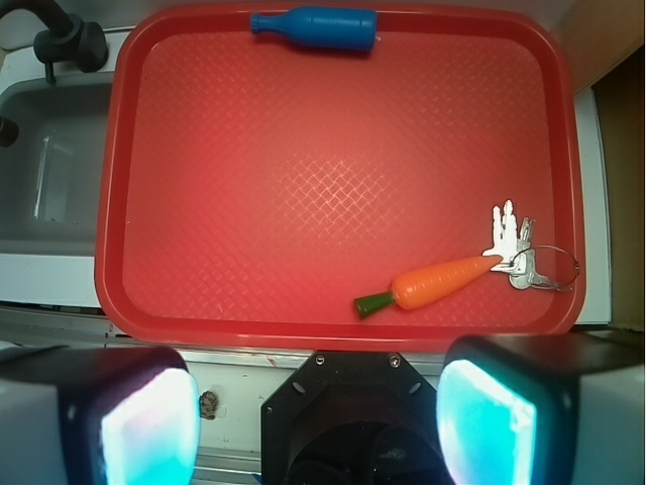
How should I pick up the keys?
Grip them by the ring
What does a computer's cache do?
It keeps frequently used data close at hand so it can be accessed faster.
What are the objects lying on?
They are lying on a red tray with a textured surface.
So how far away from us is the keys at pixel (514, 248) in this picture? Use m.
Around 0.279 m.
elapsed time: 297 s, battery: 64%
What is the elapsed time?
297 s
From the camera, how far is the carrot at pixel (437, 282)? Use m.
Around 0.266 m.
Any idea how far the surface at (58, 191) is from the surface at (195, 155)? Use m.
Around 0.140 m.
The surface at (539, 168): less than 0.4 m from camera? Write 1 for yes and 0 for no.
1
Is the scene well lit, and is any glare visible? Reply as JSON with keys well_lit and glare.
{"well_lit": true, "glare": true}
